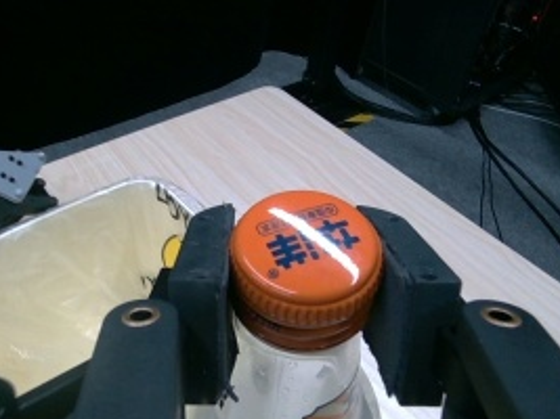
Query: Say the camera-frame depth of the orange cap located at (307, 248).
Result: 8 centimetres.
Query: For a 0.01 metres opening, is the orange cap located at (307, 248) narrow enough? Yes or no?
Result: No.
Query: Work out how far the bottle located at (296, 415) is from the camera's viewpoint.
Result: 9 centimetres.
